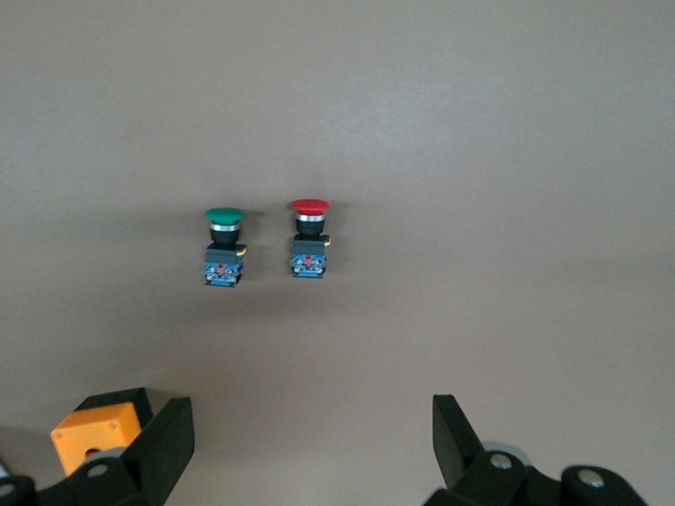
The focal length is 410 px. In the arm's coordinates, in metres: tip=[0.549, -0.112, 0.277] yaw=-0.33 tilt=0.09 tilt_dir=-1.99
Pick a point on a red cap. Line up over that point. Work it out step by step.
Red cap: pixel (306, 206)
Where the gripper would land: (329, 254)
Offset right in the image ≈ -0.021 m
Offset up in the image ≈ 0.056 m
Image right, in the arm's axes = (cos(yaw), sin(yaw)) = (cos(-0.33), sin(-0.33)) = (0.946, -0.324)
Image up, in the arm's axes = (-sin(yaw), cos(yaw)) = (0.324, 0.946)
Move = offset right × image right + offset up × image up = -0.021 × (0.946, -0.324) + 0.056 × (0.324, 0.946) = (-0.002, 0.060) m
Goal = tip + move = (0.549, -0.112) + (-0.002, 0.060) = (0.547, -0.052) m
Distance to move = √((-0.002)² + 0.060²) = 0.060 m
Lined up to begin with (within 0.02 m)? 0.060 ≥ 0.02, so no
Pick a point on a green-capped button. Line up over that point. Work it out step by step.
Green-capped button: pixel (218, 215)
Where the gripper would land: (329, 254)
Offset right in the image ≈ -0.109 m
Offset up in the image ≈ 0.048 m
Image right, in the arm's axes = (cos(yaw), sin(yaw)) = (cos(-0.33), sin(-0.33)) = (0.946, -0.324)
Image up, in the arm's axes = (-sin(yaw), cos(yaw)) = (0.324, 0.946)
Move = offset right × image right + offset up × image up = -0.109 × (0.946, -0.324) + 0.048 × (0.324, 0.946) = (-0.088, 0.081) m
Goal = tip + move = (0.549, -0.112) + (-0.088, 0.081) = (0.461, -0.031) m
Distance to move = √((-0.088)² + 0.081²) = 0.120 m
Lined up to begin with (within 0.02 m)? 0.120 ≥ 0.02, so no
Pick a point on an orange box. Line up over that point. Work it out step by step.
Orange box: pixel (107, 427)
Where the gripper would land: (329, 254)
Offset right in the image ≈ -0.234 m
Offset up in the image ≈ -0.167 m
Image right, in the arm's axes = (cos(yaw), sin(yaw)) = (cos(-0.33), sin(-0.33)) = (0.946, -0.324)
Image up, in the arm's axes = (-sin(yaw), cos(yaw)) = (0.324, 0.946)
Move = offset right × image right + offset up × image up = -0.234 × (0.946, -0.324) + (-0.167) × (0.324, 0.946) = (-0.275, -0.082) m
Goal = tip + move = (0.549, -0.112) + (-0.275, -0.082) = (0.274, -0.194) m
Distance to move = √((-0.275)² + (-0.082)²) = 0.287 m
Lined up to begin with (within 0.02 m)? 0.287 ≥ 0.02, so no
